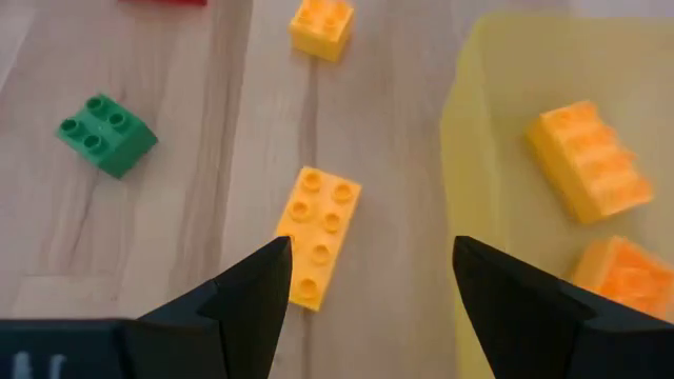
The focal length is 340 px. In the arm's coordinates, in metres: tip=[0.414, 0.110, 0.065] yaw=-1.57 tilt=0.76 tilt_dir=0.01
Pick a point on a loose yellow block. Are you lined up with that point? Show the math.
Loose yellow block: pixel (319, 237)
Going straight down, the gripper lands at: (360, 279)
Offset right in the picture ≈ -0.020 m
Offset up in the picture ≈ 0.015 m
Picture right, in the arm's axes = (cos(yaw), sin(yaw)) = (cos(-1.57), sin(-1.57)) = (0.001, -1.000)
Picture up, in the arm's axes = (-sin(yaw), cos(yaw)) = (1.000, 0.001)
Move = offset right × picture right + offset up × picture up = -0.020 × (0.001, -1.000) + 0.015 × (1.000, 0.001) = (0.015, 0.020) m
Goal = tip + move = (0.414, 0.110) + (0.015, 0.020) = (0.429, 0.130) m
Length of the move = √(0.015² + 0.020²) = 0.025 m
Lined up (within 0.02 m)? 0.025 ≥ 0.02, so no
